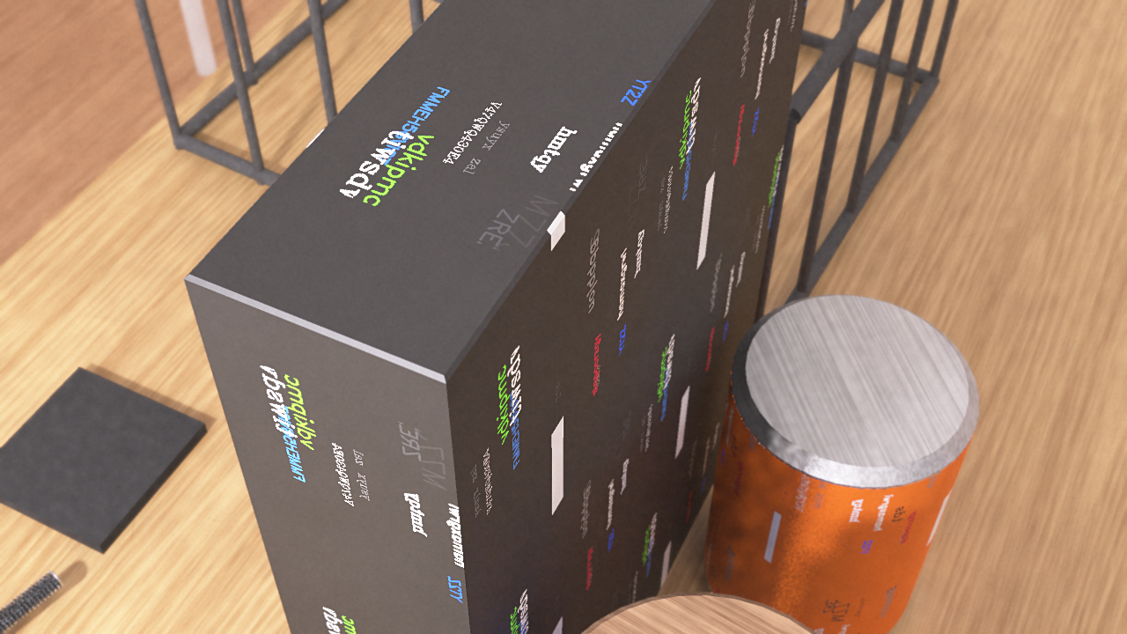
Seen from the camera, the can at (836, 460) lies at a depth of 0.382 m.
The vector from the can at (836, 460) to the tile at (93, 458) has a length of 0.285 m.
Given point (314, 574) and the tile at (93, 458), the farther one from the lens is the tile at (93, 458).
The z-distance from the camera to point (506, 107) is 0.260 m.
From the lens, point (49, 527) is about 0.495 m away.
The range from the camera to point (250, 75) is 0.658 m.
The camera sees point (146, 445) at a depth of 0.513 m.
